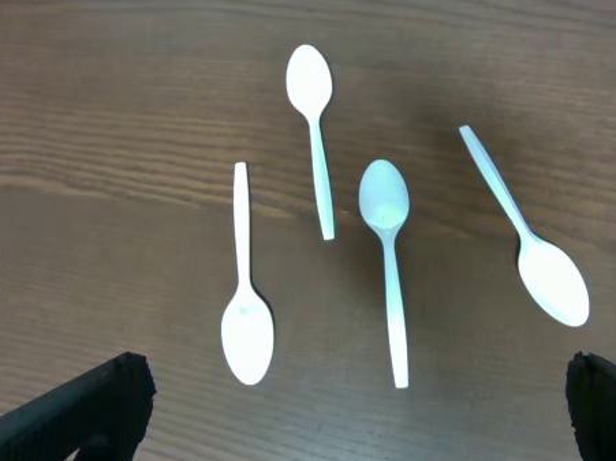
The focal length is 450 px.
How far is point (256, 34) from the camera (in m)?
0.405
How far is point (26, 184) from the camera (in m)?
0.376
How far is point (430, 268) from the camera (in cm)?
31.9
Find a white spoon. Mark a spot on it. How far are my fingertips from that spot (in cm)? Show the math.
Where the fingertips would meet: pixel (349, 378), depth ≈ 9.5 cm
White spoon: pixel (246, 323), depth ≈ 31.7 cm
Ahead = object depth - fingertip depth = 31.7 - 9.5 = 22.2 cm
Right of the fingertips ≈ -7.6 cm
Down from the fingertips ≈ 4.0 cm
Straight-line distance = √(ahead² + right² + down²) = √(22.2² + (-7.6)² + 4.0²) = 23.8 cm
